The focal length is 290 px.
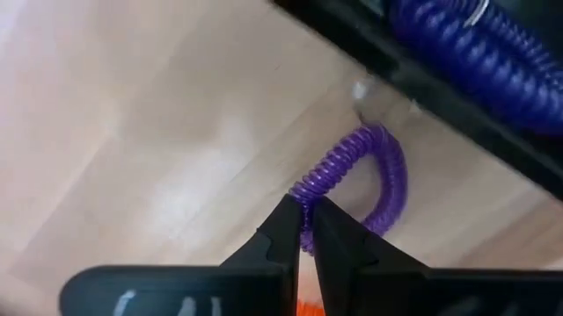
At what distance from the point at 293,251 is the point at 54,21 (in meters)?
0.104

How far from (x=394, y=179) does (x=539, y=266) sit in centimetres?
9.0

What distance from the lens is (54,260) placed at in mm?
134

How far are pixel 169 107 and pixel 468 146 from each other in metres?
0.111

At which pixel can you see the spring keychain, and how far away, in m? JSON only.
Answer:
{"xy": [392, 180], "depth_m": 0.107}

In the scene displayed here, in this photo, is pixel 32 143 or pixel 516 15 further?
pixel 32 143

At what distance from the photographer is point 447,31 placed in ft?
0.257

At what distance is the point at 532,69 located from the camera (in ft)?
0.274

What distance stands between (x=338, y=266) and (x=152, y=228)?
3.52 inches

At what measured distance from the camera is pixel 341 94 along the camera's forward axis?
0.322ft

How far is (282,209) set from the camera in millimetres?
91

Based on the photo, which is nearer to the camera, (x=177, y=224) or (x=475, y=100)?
(x=475, y=100)

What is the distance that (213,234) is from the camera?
12.5 centimetres

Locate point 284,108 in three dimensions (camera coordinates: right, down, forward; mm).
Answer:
(0, -18, 101)

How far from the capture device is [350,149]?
99mm

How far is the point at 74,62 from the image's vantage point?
0.314 feet

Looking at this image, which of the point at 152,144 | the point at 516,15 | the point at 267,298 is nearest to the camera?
the point at 267,298

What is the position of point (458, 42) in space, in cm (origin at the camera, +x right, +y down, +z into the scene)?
(4.9, -3.3, 7.9)
